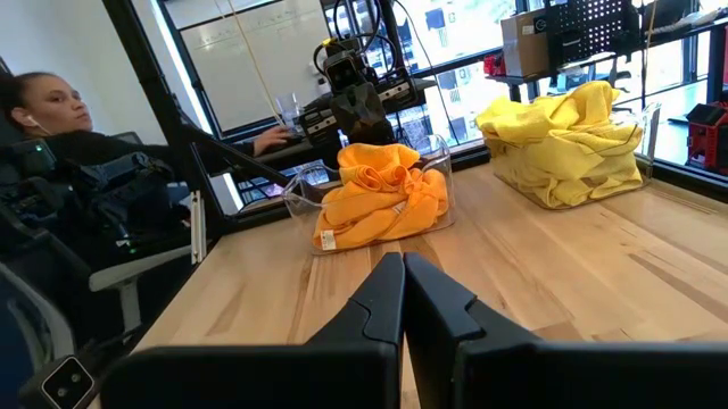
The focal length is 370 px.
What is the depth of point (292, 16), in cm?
323.5
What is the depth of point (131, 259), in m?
0.819
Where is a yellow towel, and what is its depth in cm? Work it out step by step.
Position in the image: (562, 152)
Opposite edges: (553, 97), (573, 204)
Size in pixels = √((573 − 553)² + (204 − 97)²) = 109 px
Physical size ≈ 14.8 cm
Distance from the camera = focal length × physical size ÷ size in pixels = 370 × 14.8 ÷ 109 = 50.2 cm
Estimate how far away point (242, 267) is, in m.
0.611
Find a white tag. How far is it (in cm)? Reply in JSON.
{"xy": [327, 233], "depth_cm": 56.0}
